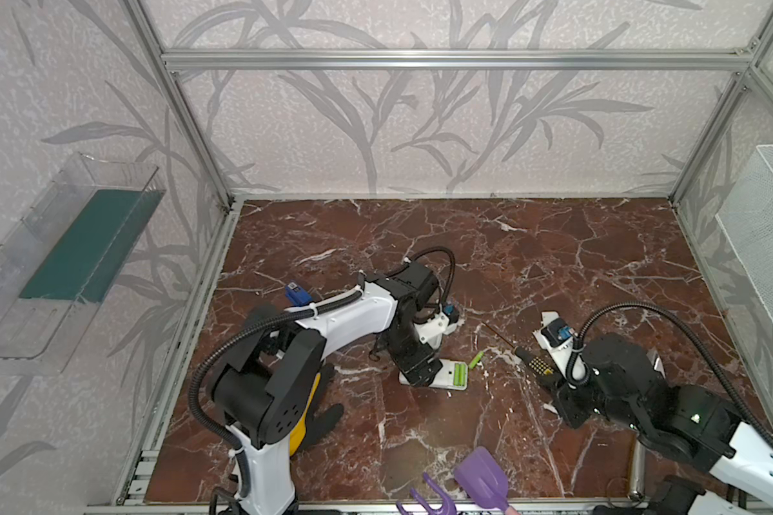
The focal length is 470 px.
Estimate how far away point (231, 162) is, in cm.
120.0
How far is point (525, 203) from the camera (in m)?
1.247
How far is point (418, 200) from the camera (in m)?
1.251
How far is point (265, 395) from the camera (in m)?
0.500
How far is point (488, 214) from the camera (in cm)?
121.6
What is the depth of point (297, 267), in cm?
111.0
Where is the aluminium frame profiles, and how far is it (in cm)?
(235, 202), 127.9 cm
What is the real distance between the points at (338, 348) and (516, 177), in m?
0.801
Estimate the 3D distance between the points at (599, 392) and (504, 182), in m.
0.749
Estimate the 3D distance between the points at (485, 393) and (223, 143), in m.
0.843
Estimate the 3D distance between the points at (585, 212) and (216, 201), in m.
0.966
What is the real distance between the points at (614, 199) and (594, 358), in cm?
76.7
